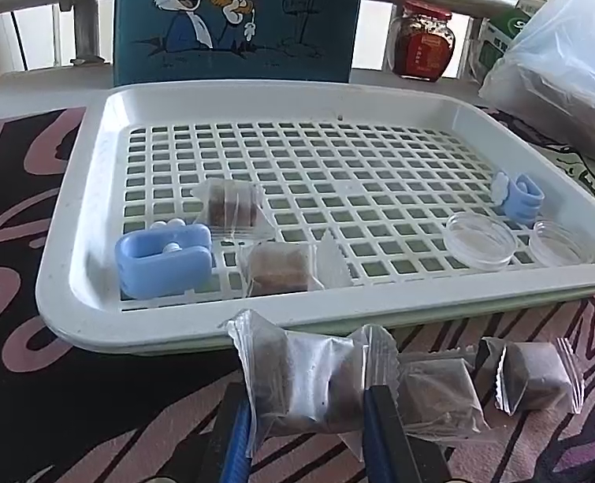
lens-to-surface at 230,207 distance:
24 cm
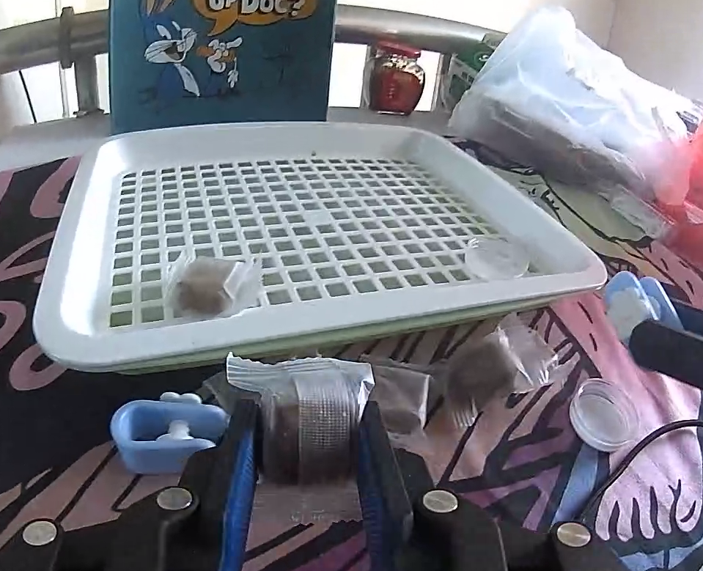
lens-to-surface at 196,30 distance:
41 cm
